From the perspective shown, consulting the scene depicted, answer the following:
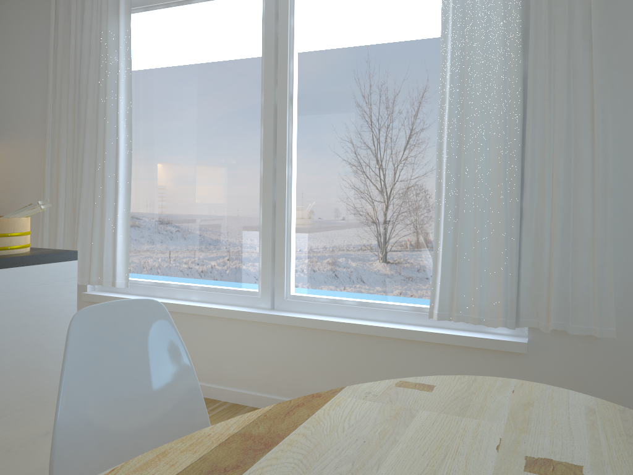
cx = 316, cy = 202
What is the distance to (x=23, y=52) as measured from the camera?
3.88 metres

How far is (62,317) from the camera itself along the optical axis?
2193 millimetres

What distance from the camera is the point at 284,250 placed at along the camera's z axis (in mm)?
3087

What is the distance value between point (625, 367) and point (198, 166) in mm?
2476

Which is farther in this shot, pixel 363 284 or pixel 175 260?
pixel 175 260

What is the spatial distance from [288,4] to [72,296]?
1.91 metres

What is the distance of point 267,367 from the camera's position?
3.06 m

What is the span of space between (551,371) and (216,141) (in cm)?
218

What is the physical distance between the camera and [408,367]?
2733 millimetres

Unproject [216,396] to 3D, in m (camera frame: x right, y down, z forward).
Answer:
(-0.59, 1.13, 3.19)

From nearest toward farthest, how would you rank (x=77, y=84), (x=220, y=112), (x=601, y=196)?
(x=601, y=196) < (x=220, y=112) < (x=77, y=84)

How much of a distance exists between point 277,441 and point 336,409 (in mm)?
195

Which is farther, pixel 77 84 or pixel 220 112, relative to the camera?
pixel 77 84

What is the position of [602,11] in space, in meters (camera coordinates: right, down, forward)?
(1.21, -0.81, 2.32)

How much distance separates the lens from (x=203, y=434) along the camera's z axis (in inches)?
40.6

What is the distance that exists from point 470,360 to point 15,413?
194 cm

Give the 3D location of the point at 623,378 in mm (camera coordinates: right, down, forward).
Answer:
(1316, 751, 2346)

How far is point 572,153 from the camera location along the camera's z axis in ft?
7.79

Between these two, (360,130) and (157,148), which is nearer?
(360,130)

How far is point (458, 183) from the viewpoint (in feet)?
8.50

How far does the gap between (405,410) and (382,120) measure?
1941 mm

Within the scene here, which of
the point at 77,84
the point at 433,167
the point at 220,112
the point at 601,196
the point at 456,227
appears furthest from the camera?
the point at 77,84

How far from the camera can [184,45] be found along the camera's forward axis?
11.2 feet
